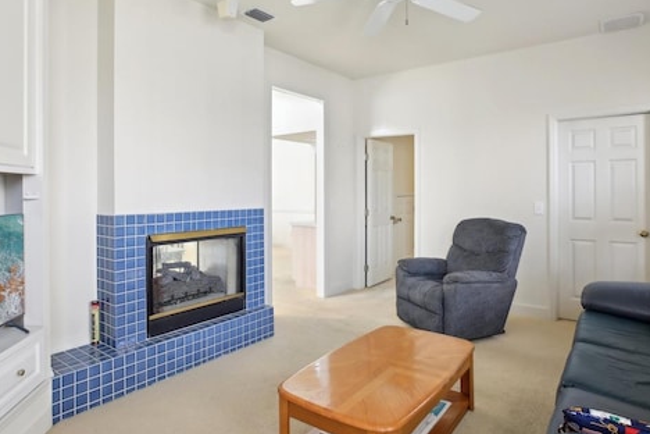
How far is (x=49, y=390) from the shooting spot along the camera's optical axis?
2266 mm

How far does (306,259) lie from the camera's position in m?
5.41

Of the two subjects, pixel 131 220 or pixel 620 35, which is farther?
pixel 620 35

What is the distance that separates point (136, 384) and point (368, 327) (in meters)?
2.01

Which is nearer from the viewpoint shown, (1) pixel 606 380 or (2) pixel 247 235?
(1) pixel 606 380

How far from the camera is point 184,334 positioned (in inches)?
118

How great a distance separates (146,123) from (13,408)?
1.77 meters

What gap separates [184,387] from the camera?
274 centimetres

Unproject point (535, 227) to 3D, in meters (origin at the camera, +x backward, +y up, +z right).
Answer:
(-4.25, -0.10, 2.09)

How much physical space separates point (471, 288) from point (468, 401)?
3.94 feet

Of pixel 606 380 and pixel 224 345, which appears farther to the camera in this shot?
pixel 224 345

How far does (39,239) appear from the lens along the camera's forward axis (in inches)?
86.7

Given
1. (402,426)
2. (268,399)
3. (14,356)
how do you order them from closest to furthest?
(402,426)
(14,356)
(268,399)

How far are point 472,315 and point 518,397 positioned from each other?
0.94m

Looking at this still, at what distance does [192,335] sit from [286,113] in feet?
10.9

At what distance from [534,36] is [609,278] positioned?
92.0 inches

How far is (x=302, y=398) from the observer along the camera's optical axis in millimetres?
1777

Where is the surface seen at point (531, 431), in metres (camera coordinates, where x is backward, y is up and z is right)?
(-2.23, -1.09, 1.05)

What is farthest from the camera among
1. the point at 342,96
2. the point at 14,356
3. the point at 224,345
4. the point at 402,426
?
the point at 342,96

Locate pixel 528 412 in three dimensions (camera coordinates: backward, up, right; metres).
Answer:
(-2.42, -1.08, 1.13)

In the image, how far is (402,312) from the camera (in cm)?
398

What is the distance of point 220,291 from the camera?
3.44 metres

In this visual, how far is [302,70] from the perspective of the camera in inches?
179
